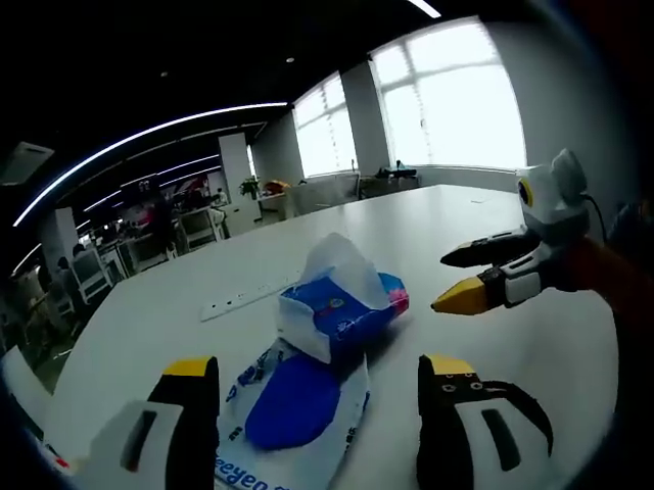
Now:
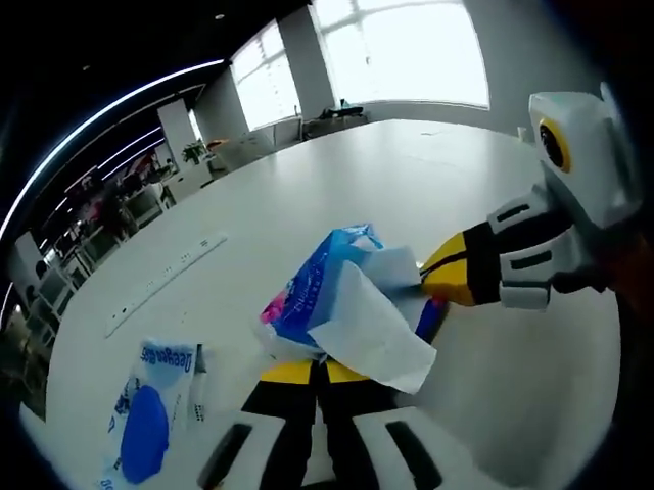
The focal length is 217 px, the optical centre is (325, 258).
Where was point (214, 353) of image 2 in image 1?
hidden
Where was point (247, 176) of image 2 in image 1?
[328, 220]
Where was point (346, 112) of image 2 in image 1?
[401, 174]
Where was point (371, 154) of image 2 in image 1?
[437, 218]
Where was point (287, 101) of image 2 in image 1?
[345, 155]
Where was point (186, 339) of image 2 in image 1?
hidden
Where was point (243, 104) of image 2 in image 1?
[301, 150]
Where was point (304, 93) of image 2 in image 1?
[361, 149]
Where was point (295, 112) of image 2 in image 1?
[352, 167]
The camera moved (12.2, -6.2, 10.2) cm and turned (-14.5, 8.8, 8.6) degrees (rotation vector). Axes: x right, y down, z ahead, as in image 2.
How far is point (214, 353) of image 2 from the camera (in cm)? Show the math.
In image 1: hidden, so can't triangulate
Depth by eye ≈ 16.9 cm
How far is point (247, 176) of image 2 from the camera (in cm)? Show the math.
In image 1: (328, 220)
Lens distortion: too large to triangulate
Depth by eye ≈ 69.6 cm
